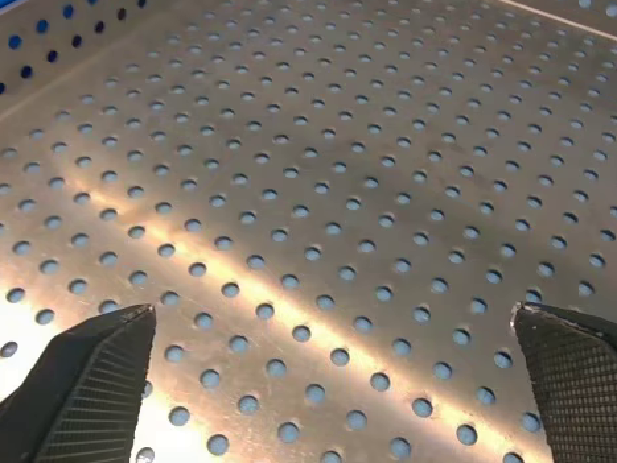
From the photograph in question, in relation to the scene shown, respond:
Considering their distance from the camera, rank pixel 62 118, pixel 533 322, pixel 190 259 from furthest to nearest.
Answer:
pixel 62 118 > pixel 190 259 > pixel 533 322

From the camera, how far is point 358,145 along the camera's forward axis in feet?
0.87

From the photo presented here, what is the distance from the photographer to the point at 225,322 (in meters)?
0.20

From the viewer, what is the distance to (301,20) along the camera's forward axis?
331 millimetres

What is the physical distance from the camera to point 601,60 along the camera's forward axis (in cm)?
33.0

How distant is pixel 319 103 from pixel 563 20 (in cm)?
18.5

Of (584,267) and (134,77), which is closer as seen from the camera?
(584,267)

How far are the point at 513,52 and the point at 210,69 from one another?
0.18 metres

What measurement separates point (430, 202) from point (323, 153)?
2.21 inches

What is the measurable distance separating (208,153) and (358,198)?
0.07m

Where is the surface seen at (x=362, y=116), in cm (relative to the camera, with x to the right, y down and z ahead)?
(2.8, -6.0, 27.8)

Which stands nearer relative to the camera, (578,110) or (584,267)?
(584,267)

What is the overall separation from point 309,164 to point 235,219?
0.160ft

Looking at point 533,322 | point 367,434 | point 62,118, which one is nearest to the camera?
point 533,322

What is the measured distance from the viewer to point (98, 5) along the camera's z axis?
28.0cm

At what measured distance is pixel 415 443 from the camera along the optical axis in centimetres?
17.4

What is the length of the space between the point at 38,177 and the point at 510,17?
0.992ft

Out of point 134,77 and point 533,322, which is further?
point 134,77

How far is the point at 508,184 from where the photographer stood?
0.838 feet

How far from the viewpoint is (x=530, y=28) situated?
0.35m

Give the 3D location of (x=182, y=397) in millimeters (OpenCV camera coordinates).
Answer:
(-43, 57, 175)

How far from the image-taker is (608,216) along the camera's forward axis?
24.9cm

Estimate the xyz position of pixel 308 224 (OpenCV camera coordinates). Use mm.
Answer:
(0, -3, 229)
